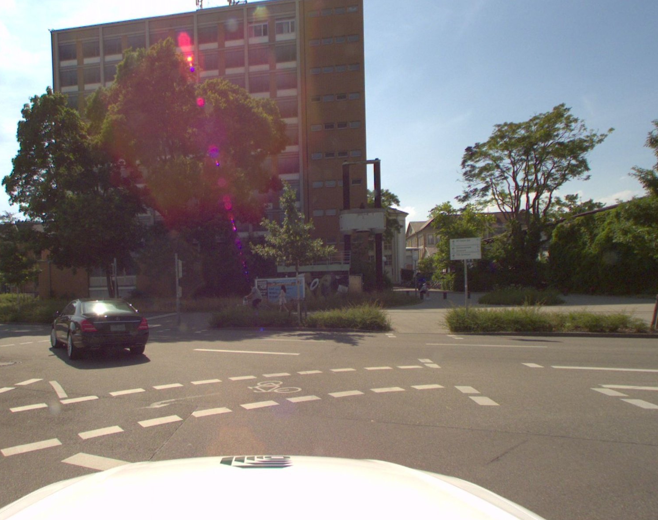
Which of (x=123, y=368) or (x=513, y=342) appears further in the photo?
(x=513, y=342)

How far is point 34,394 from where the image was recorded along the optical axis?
594cm

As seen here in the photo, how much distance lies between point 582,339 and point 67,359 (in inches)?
572

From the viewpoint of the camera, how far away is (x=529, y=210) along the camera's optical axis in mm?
45353

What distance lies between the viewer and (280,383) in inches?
281

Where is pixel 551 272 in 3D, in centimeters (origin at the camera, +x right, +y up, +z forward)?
(1757, -119, 3903)

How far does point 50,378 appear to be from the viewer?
23.2 feet

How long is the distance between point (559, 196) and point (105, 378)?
47935 millimetres

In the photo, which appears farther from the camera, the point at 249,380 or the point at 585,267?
the point at 585,267

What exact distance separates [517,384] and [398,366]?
2268mm

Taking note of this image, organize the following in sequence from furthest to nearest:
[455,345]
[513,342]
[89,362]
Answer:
[513,342] → [455,345] → [89,362]

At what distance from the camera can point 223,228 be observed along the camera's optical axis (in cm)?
2906

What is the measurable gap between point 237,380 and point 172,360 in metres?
2.79

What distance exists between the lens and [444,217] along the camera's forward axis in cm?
5487

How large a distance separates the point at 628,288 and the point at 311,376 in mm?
30433

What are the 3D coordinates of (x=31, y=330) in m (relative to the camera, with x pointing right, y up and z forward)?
(-14.29, -3.28, 18.10)

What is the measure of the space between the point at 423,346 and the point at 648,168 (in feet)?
31.2

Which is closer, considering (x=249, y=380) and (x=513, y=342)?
(x=249, y=380)

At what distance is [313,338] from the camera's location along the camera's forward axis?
14.4 metres

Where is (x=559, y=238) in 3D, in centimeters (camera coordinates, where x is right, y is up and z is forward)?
(1789, 147, 3881)

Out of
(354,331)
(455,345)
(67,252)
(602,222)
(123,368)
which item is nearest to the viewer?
(123,368)

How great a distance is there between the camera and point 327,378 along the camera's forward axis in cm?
757

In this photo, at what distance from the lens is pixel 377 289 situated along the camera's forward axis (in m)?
34.7
